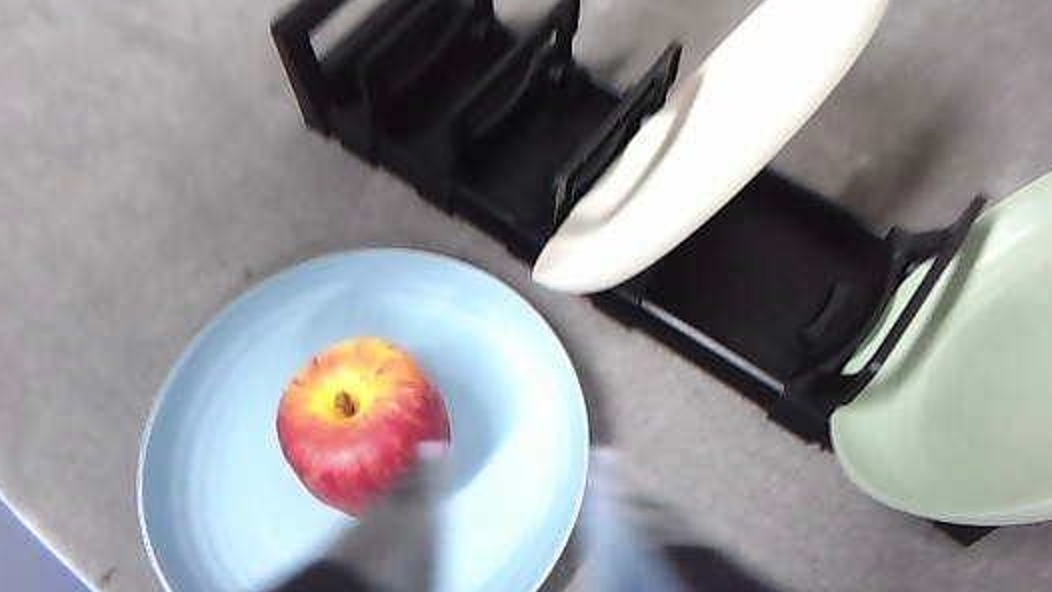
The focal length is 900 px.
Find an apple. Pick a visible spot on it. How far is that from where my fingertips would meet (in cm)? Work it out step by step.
Where the fingertips would meet: at (519, 475), depth ≈ 13.4 cm
Apple: at (361, 417), depth ≈ 36.3 cm
Forward = object depth - fingertip depth = 36.3 - 13.4 = 22.9 cm
Right of the fingertips ≈ -6.4 cm
Down from the fingertips ≈ 2.1 cm
Distance = sqrt(forward^2 + right^2 + down^2) = sqrt(22.9^2 + (-6.4)^2 + 2.1^2) = 23.9 cm
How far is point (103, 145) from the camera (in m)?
0.521
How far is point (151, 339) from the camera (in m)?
0.461
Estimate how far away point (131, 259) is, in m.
0.484
